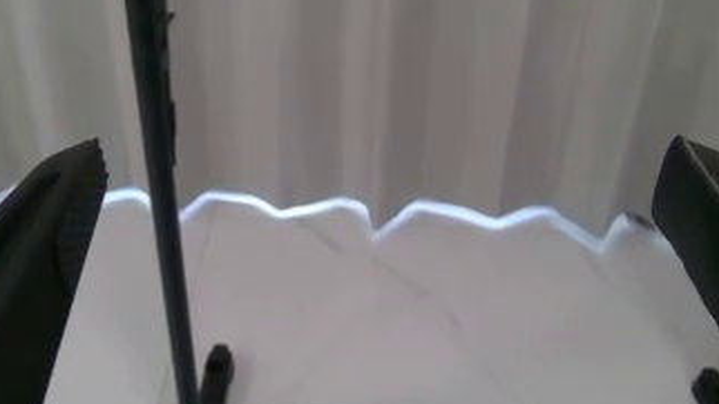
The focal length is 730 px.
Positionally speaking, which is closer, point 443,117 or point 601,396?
point 601,396

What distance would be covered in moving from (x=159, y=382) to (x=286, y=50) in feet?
1.970

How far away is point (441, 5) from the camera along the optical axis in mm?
1256

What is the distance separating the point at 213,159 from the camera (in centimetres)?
140.6

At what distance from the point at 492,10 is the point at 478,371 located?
0.605 meters

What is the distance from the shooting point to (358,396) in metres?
1.082

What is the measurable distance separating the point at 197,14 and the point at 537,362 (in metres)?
0.812

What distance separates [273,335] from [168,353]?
6.59 inches

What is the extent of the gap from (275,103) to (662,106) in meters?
0.699

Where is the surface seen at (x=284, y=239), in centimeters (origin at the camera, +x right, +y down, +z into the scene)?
(-14.5, 7.4, 137.4)

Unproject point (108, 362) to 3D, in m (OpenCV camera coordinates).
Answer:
(-0.388, 0.248, 1.099)

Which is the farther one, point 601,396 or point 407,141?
point 407,141

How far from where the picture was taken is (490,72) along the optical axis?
4.297 feet

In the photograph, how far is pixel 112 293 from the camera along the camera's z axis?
1224 millimetres

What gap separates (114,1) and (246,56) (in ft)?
0.804

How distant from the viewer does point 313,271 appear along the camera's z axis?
1.307 metres

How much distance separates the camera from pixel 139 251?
1.313 metres

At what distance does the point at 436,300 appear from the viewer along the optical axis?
1.268 metres

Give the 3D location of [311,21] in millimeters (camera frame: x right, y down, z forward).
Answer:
(-86, -314, 1255)

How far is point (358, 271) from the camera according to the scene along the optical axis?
4.317ft
